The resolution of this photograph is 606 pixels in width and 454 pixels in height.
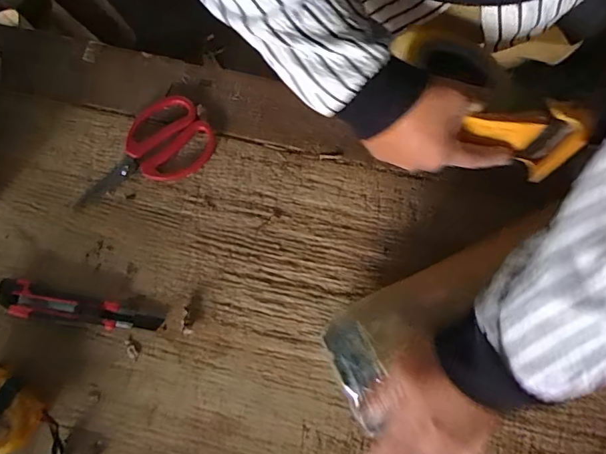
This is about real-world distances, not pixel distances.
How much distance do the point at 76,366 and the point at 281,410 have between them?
0.231m

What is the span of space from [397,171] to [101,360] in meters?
0.409

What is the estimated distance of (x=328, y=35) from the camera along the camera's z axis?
327 millimetres

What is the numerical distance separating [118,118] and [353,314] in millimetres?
368

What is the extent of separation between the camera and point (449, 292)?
411mm

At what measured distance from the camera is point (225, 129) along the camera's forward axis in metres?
0.542

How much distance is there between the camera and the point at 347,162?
54.7cm

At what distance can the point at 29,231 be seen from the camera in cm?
49.5

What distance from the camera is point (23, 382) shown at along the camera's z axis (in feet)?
1.458

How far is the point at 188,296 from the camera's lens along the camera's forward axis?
0.499 meters

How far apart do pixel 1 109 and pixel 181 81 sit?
0.768 ft

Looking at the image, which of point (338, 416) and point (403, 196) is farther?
point (403, 196)

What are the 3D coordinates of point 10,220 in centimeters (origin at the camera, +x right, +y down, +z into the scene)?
(-34.2, -0.7, 49.1)

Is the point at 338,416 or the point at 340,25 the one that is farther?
the point at 338,416

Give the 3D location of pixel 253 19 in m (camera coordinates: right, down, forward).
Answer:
(-0.037, -0.154, 0.327)

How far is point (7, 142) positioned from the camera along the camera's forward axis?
1.764 feet

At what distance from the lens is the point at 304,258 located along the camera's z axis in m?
0.524

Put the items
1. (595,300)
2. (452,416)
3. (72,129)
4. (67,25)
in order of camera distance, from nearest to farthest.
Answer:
(595,300), (452,416), (72,129), (67,25)

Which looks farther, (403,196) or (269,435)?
(403,196)

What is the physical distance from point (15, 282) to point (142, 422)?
213 millimetres

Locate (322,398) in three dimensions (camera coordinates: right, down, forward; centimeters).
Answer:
(2.1, 19.0, 49.3)

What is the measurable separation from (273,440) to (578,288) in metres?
0.346

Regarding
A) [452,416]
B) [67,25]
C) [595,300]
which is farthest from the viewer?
[67,25]
